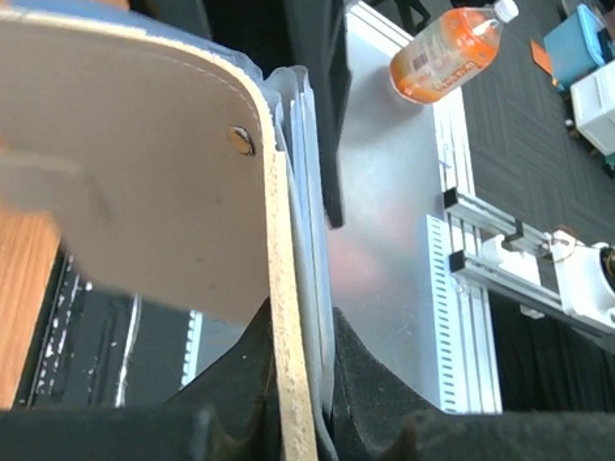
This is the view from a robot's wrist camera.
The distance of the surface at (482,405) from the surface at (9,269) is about 59.3 cm.
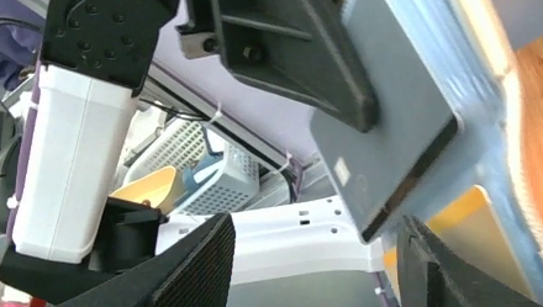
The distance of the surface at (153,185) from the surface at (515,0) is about 67.7 cm.
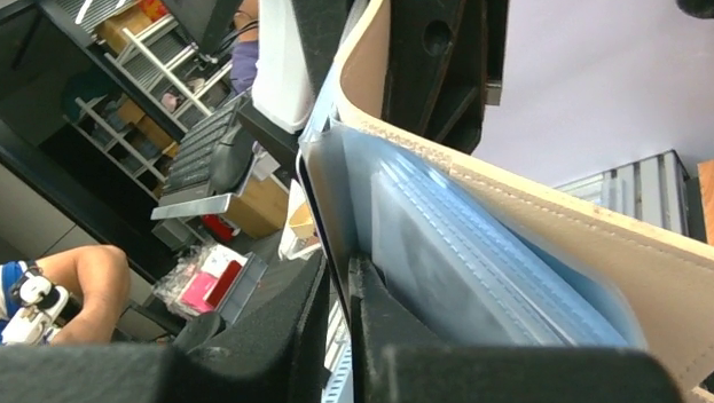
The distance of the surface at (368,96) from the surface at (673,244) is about 8.2 cm.
